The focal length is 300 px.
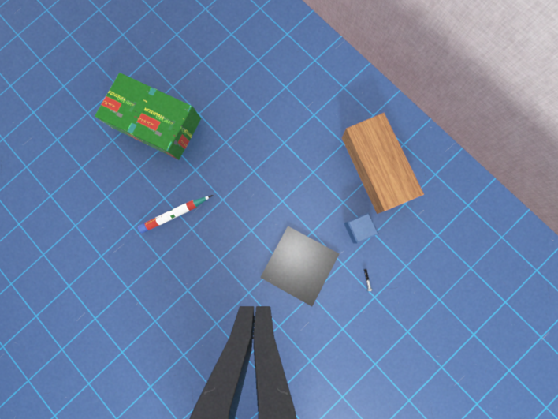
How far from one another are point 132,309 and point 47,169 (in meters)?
0.204

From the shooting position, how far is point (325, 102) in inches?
14.40

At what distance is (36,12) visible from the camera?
39.7 cm

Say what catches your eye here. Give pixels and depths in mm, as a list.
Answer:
- bolt (367,281): 334 mm
- block (381,163): 322 mm
- tile (299,266): 340 mm
- box (149,115): 336 mm
- pen (171,215): 348 mm
- cube (361,228): 321 mm

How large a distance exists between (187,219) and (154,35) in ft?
0.800

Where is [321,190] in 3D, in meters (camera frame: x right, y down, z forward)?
(0.049, -0.022, 0.353)

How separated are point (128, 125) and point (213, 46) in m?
0.149

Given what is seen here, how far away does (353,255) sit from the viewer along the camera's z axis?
34.3 centimetres

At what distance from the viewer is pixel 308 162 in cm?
35.8

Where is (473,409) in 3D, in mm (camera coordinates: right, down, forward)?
(206, 212, 319)

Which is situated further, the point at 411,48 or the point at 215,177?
the point at 411,48

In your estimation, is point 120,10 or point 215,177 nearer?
point 215,177

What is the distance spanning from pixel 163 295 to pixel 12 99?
0.321 m

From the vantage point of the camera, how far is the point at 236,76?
0.375m

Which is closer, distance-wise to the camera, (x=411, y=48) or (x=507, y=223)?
(x=507, y=223)

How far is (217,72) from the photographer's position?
37.6 cm

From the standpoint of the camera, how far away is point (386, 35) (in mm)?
707

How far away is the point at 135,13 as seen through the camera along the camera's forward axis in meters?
0.391
